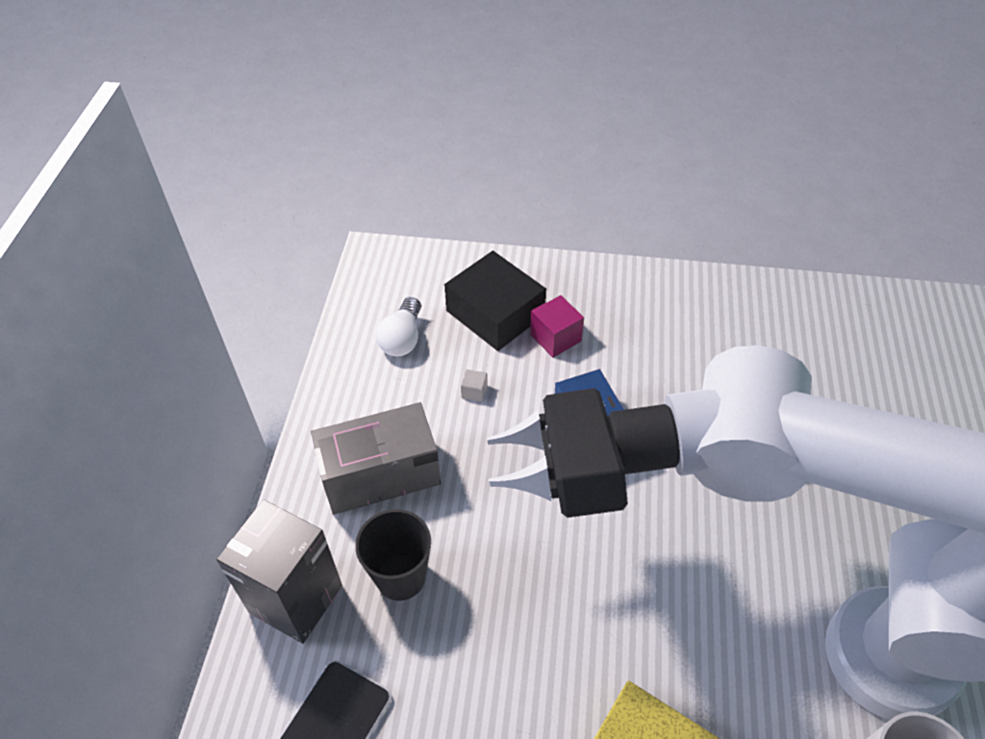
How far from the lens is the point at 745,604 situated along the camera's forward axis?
0.87m

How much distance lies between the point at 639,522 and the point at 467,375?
26.5 centimetres

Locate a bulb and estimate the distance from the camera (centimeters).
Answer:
(399, 328), 103.8 centimeters

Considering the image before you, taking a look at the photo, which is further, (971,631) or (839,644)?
(839,644)

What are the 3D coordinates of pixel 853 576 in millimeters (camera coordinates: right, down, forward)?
(378, 217, 889)

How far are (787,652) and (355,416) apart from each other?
0.54 metres

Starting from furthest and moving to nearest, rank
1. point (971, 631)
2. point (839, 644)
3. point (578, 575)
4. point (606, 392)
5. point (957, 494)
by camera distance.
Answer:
point (606, 392), point (578, 575), point (839, 644), point (971, 631), point (957, 494)

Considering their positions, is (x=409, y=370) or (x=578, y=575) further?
(x=409, y=370)

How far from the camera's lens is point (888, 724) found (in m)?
0.70

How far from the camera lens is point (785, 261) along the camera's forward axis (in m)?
2.10

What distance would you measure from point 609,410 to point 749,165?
1.60 m

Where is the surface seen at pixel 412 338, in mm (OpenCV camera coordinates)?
(-99, -39, 1047)

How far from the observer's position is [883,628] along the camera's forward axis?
76.9 cm

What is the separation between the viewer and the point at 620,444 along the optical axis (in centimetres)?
72.5

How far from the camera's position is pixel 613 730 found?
30.35 inches

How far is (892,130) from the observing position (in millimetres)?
2415

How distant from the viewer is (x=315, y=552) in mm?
791

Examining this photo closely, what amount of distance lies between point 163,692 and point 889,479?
120.0cm
